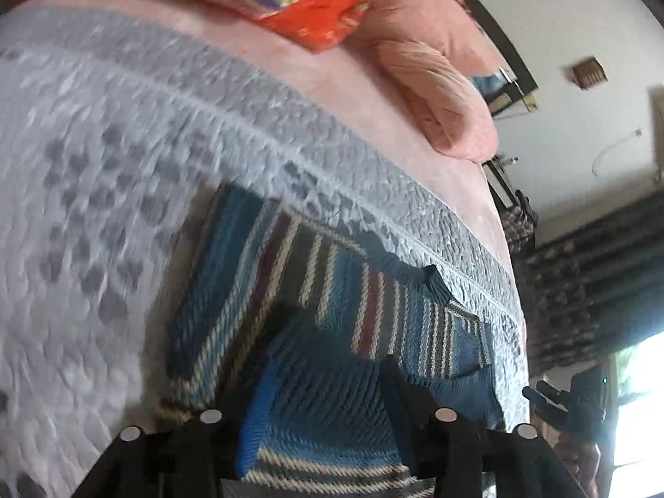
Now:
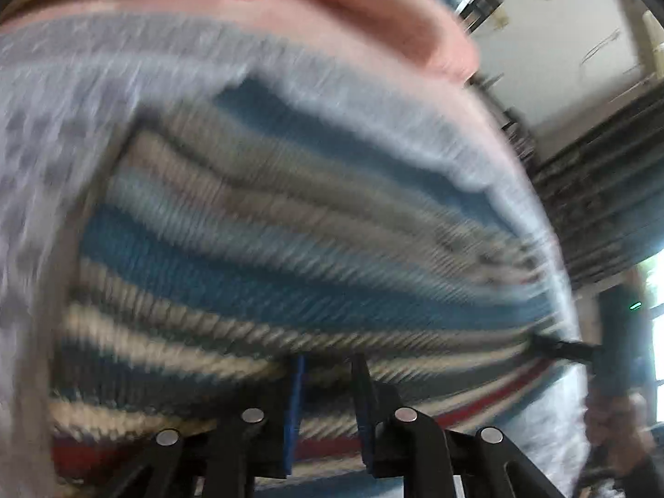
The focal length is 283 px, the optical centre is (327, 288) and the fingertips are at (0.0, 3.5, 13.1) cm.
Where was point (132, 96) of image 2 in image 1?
[216, 153]
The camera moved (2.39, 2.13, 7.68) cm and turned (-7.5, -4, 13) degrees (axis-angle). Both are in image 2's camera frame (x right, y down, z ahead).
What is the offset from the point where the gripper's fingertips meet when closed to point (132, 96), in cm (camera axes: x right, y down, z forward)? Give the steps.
In image 1: (216, 153)
Lens distortion: too large to triangulate
Estimated depth: about 13.5 cm
Right of the camera: about -14.5 cm
Down from the camera: about -14.3 cm
From the fingertips = (right, down, depth) - fingertips = (-14.5, -14.3, 13.5) - (0.0, 3.5, 13.1) = (-14.5, -17.8, 0.4) cm
Is that point where the fingertips would close? no
